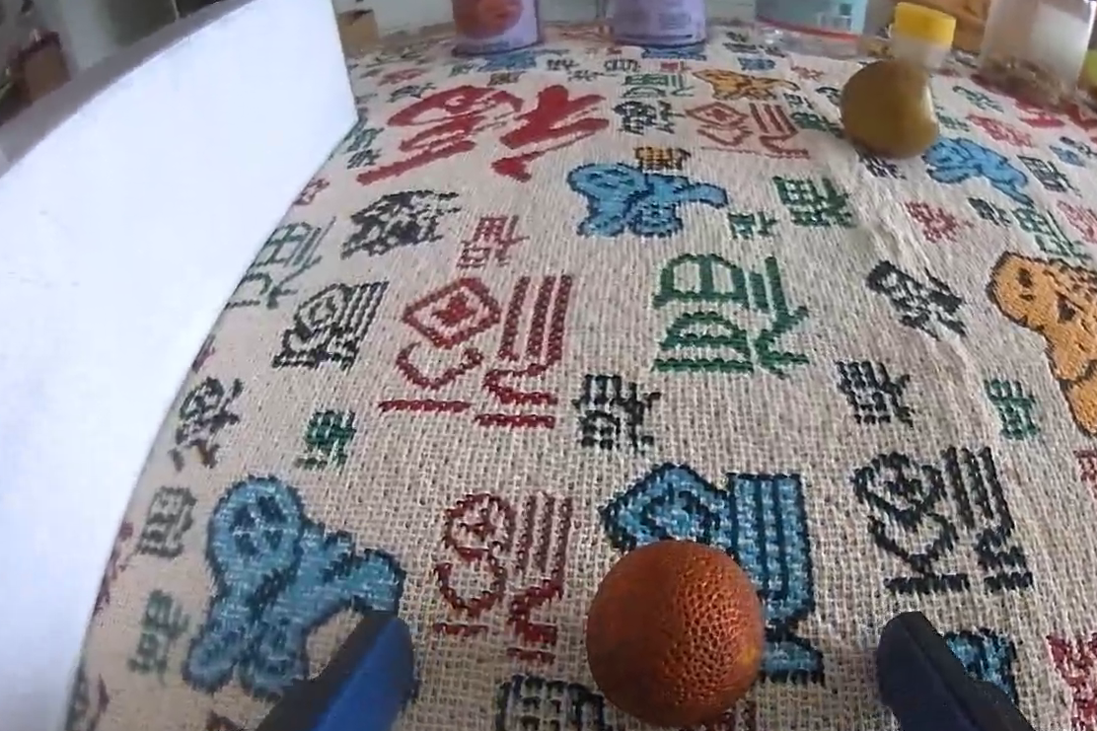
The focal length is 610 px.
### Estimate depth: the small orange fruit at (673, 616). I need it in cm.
around 8.8 cm

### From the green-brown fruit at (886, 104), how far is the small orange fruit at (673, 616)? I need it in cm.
around 23.6 cm

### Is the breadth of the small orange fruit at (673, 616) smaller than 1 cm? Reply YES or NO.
NO

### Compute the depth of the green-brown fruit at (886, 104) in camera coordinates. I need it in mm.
around 214 mm

